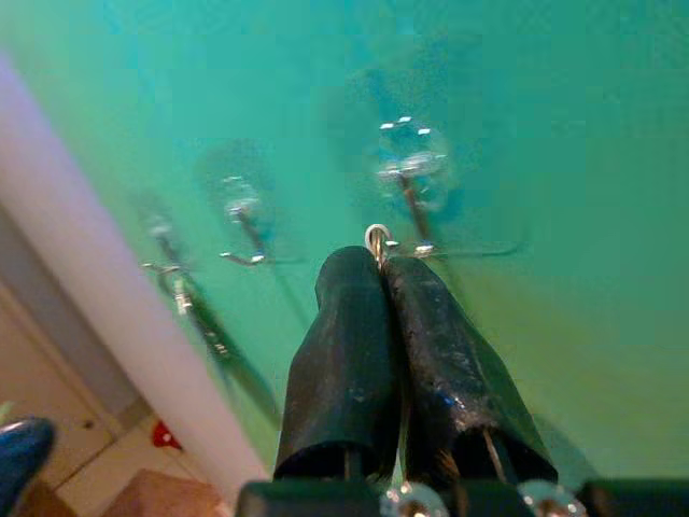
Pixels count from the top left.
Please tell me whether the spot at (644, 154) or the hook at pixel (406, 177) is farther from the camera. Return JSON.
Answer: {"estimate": "hook at pixel (406, 177)"}
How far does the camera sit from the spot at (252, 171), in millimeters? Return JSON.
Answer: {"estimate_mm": 154}
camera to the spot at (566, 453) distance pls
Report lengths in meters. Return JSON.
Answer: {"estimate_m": 0.126}
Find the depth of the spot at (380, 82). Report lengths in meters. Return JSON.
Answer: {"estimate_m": 0.101}
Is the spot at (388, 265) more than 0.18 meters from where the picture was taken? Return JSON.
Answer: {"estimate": false}
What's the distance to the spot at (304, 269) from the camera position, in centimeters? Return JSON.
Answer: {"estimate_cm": 16.5}
